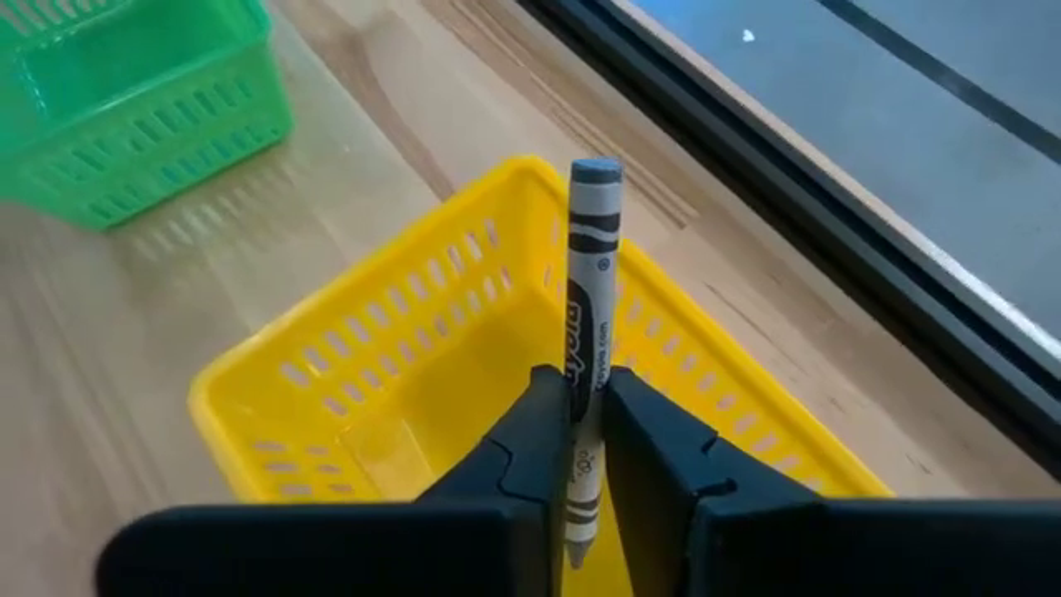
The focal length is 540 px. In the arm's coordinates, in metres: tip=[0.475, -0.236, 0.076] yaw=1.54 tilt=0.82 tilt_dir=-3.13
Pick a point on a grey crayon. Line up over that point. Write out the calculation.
Grey crayon: at (584, 282)
Where the gripper would land: (593, 390)
Gap right in the picture ≈ -0.002 m
Gap up in the picture ≈ 0.010 m
Picture right, in the arm's axes = (cos(yaw), sin(yaw)) = (cos(1.54), sin(1.54)) = (0.031, 1.000)
Picture up, in the arm's axes = (-sin(yaw), cos(yaw)) = (-1.000, 0.031)
Move = gap right · picture right + gap up · picture up = -0.002 · (0.031, 1.000) + 0.010 · (-1.000, 0.031) = (-0.010, -0.002) m
New position = tip + move = (0.475, -0.236) + (-0.010, -0.002) = (0.465, -0.238) m
Length of the move = √((-0.010)² + (-0.002)²) = 0.010 m
Lined up before moving (within 0.02 m)? 0.010 < 0.02, so yes
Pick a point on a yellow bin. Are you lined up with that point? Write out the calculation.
Yellow bin: at (382, 365)
Where the gripper would land: (593, 390)
Gap right in the picture ≈ -0.064 m
Gap up in the picture ≈ 0.025 m
Picture right, in the arm's axes = (cos(yaw), sin(yaw)) = (cos(1.54), sin(1.54)) = (0.031, 1.000)
Picture up, in the arm's axes = (-sin(yaw), cos(yaw)) = (-1.000, 0.031)
Move = gap right · picture right + gap up · picture up = -0.064 · (0.031, 1.000) + 0.025 · (-1.000, 0.031) = (-0.027, -0.063) m
New position = tip + move = (0.475, -0.236) + (-0.027, -0.063) = (0.448, -0.299) m
Length of the move = √((-0.027)² + (-0.063)²) = 0.069 m
Lined up (within 0.02 m)? 0.069 ≥ 0.02, so no
